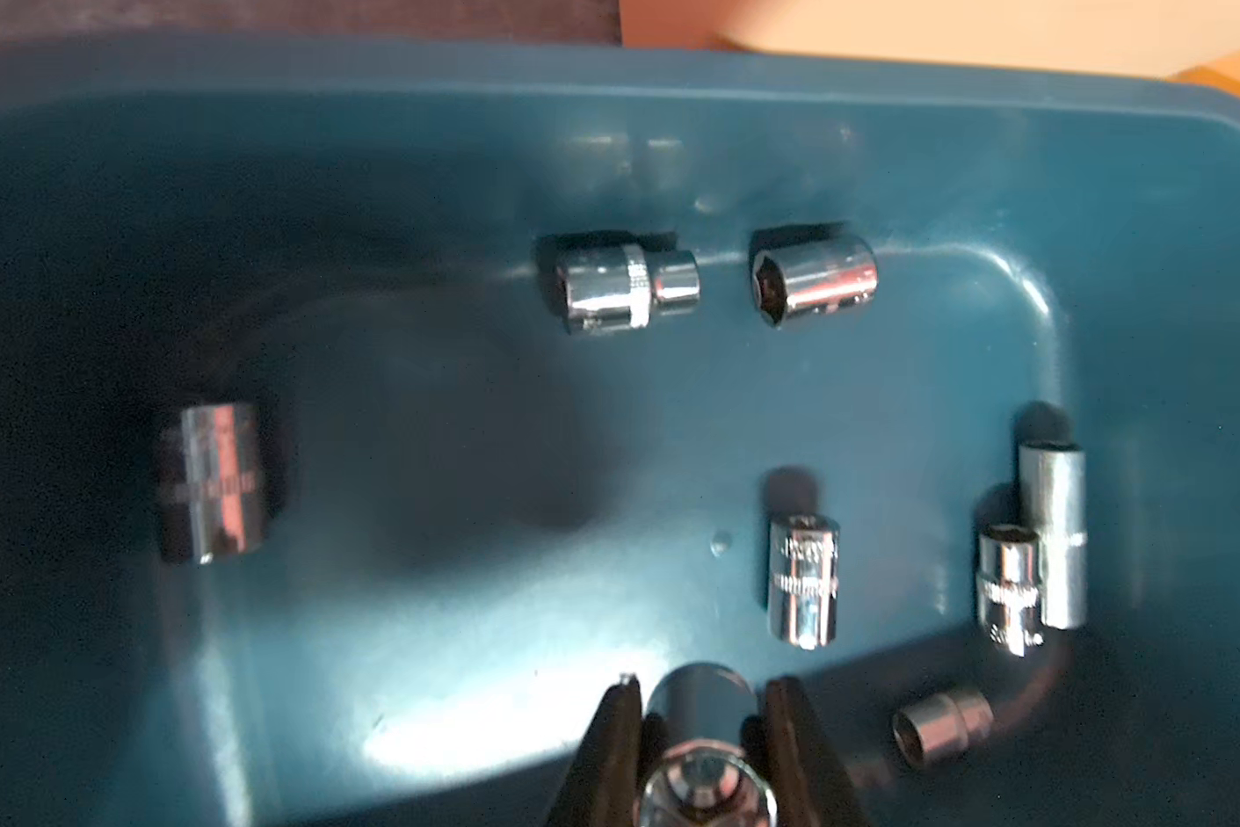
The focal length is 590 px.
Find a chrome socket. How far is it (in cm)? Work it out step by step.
Location: (619, 284)
Opposite edges: (559, 294), (699, 279)
Size in the image = √((699 − 559)² + (294 − 279)²) = 141 px
Real size ≈ 3.0 cm
Depth = focal length × real size / size in the image = 590 × 3.0 / 141 = 12.6 cm
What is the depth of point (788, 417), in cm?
15.3
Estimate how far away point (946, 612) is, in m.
0.173
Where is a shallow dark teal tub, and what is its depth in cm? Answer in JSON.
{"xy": [262, 218], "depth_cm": 9.0}
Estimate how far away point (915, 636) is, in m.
0.170
